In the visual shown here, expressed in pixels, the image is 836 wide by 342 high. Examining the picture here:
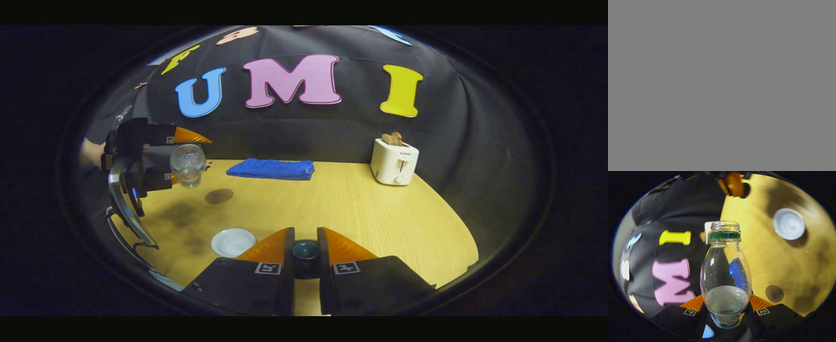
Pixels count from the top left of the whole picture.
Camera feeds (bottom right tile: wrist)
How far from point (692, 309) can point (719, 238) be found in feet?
0.332

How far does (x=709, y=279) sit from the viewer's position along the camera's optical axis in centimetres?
7.7

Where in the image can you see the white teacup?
(789, 223)

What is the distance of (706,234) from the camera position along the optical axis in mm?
538

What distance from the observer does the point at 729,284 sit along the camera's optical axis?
73mm

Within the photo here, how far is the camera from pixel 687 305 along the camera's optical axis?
0.072 meters

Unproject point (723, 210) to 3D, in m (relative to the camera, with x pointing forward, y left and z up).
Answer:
(0.601, -0.011, 0.505)

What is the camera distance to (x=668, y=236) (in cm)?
51.1

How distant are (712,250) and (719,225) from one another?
0.032 meters

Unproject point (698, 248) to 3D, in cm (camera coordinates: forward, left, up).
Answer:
(57.4, 18.4, 7.3)

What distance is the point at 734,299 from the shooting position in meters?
0.073

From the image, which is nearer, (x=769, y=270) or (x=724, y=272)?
(x=724, y=272)

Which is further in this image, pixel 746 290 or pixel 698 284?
pixel 698 284

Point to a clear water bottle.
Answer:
(726,266)

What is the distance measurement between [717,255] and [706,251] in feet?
1.734

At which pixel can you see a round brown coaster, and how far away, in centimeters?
(774, 293), 19.3 centimeters

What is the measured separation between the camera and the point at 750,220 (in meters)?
0.283

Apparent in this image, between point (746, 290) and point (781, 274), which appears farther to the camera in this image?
point (781, 274)

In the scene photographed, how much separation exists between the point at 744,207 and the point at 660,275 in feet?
2.134

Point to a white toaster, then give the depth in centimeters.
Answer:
(707,233), 52.6 centimeters

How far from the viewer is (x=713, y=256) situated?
0.258 ft
